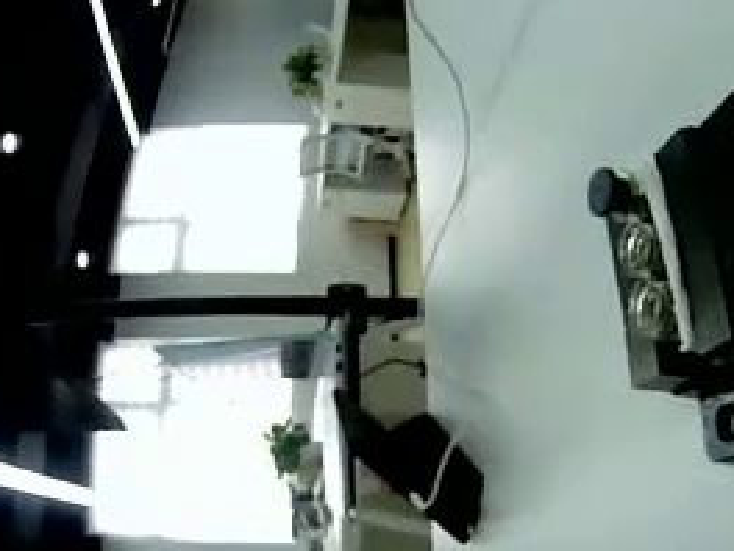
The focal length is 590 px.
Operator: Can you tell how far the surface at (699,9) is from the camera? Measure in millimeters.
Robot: It's 226 millimeters away.
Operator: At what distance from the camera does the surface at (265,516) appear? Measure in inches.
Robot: I'd say 161.4 inches.
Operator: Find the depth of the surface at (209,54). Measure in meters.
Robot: Roughly 5.367 meters from the viewpoint.
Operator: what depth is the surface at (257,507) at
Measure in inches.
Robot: 161.8 inches.
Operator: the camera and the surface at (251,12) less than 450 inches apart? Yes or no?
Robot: Yes.
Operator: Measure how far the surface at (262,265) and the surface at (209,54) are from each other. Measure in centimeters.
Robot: The distance is about 229.5 centimeters.
